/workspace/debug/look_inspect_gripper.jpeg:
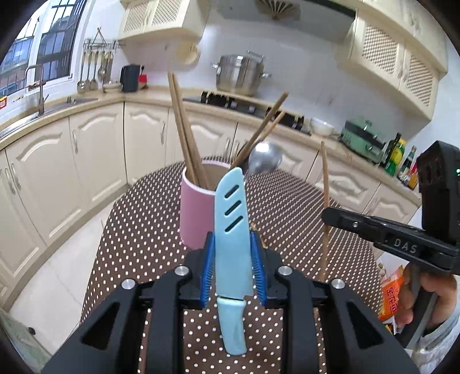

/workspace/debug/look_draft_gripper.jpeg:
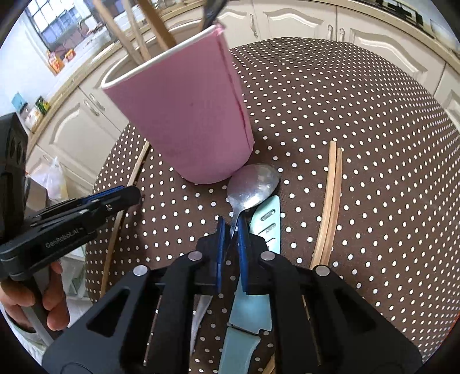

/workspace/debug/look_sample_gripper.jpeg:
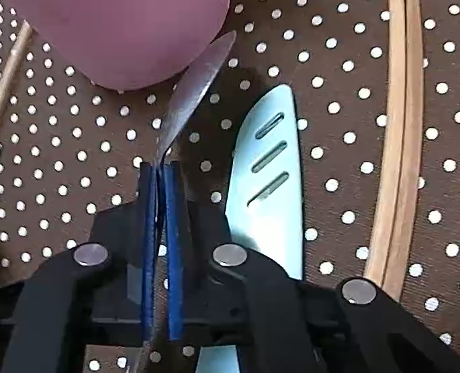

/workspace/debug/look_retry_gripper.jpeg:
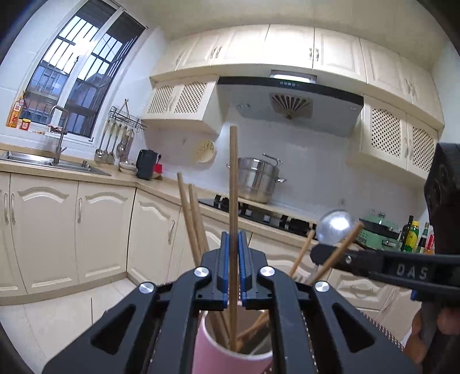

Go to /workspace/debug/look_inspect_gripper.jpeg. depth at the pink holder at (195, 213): 199mm
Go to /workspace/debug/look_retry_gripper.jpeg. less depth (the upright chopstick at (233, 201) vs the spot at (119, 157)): the upright chopstick at (233, 201)
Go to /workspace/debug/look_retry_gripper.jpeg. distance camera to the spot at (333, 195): 1083mm
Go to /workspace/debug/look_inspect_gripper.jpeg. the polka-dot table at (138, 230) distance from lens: 239mm
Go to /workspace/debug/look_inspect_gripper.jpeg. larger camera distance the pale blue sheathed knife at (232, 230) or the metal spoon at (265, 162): the metal spoon
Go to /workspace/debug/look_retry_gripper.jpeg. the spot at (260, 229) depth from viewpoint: 729mm
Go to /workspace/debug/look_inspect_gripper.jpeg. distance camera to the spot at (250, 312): 176mm
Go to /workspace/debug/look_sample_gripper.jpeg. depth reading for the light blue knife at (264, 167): 140mm
